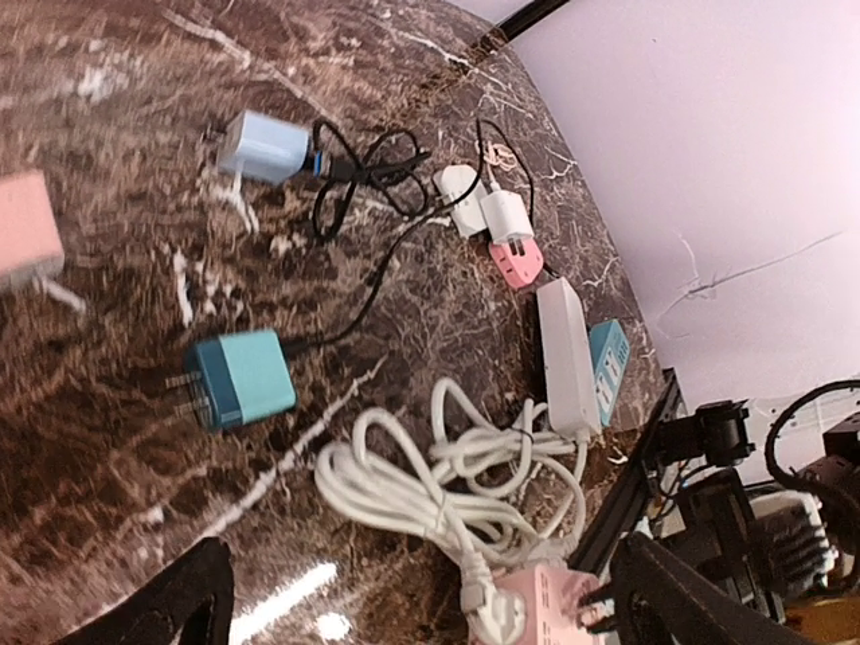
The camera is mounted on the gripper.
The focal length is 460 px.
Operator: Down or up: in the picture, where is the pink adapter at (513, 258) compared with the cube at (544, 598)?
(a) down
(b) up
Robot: b
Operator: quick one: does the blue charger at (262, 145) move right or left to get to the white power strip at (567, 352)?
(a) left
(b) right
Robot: b
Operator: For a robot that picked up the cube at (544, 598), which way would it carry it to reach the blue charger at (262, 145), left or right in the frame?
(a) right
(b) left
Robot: b
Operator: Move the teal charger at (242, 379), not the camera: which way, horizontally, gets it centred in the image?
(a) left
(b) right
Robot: b
